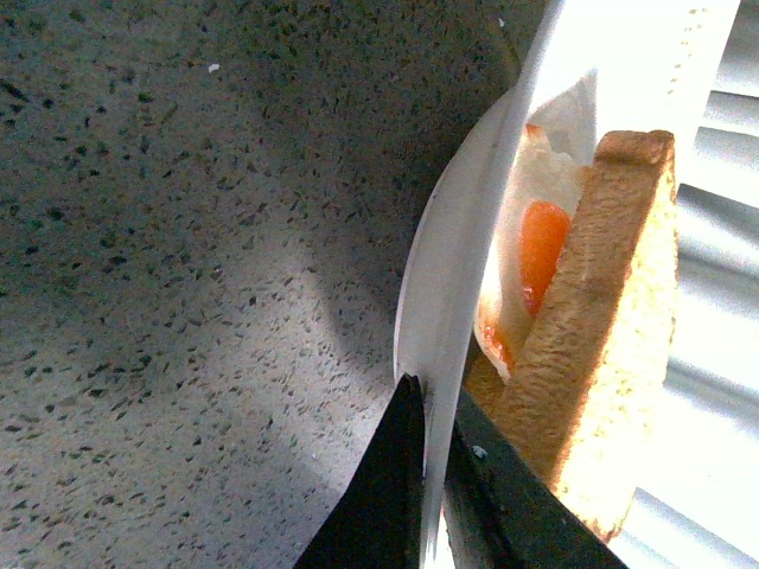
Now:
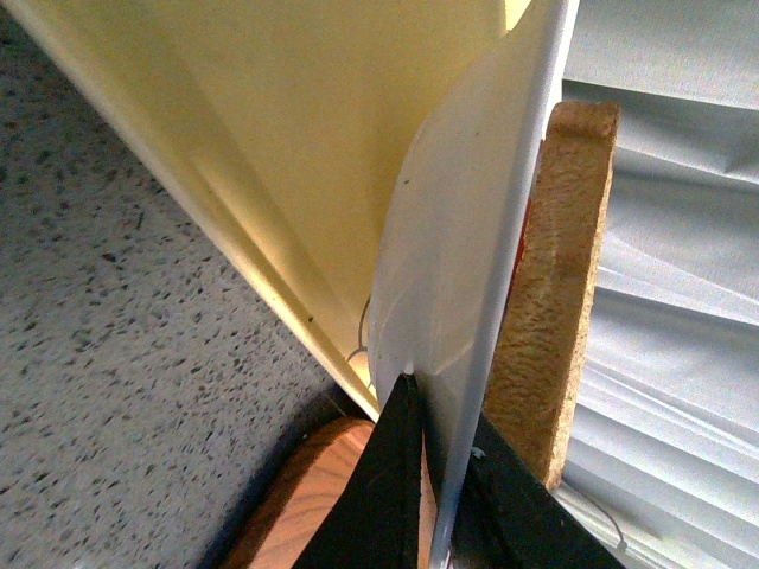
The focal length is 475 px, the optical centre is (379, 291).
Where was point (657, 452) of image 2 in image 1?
[683, 529]
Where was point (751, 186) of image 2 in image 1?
out of view
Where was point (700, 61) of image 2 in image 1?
out of view
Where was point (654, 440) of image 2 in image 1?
[683, 515]
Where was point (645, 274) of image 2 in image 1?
[715, 345]
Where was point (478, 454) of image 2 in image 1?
on the gripper
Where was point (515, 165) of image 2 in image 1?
moved
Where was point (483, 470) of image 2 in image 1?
on the gripper
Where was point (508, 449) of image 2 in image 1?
on the gripper
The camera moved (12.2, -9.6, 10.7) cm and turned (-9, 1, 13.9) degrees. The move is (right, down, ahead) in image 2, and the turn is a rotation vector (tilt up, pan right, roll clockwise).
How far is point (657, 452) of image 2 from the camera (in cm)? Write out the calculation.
In image 1: (683, 529)
Lens distortion: small
With the camera's turn undone = (683, 529) rotated by (9, -1, -13.9) degrees = (693, 368)
Parallax in y = 368 - 452 = -84 px
Pixels from centre = 368 - 291 = 77 px
Depth = (focal length * move down - pixels from centre * move ahead) / parallax = (475 * (-9.6) - 77 * 10.7) / (-84) = (-4560 - 823.9) / (-84) = -5383.9 / (-84) = 64.1 cm
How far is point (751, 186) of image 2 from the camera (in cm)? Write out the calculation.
In image 1: out of view, so can't triangulate
Depth: about 32.3 cm
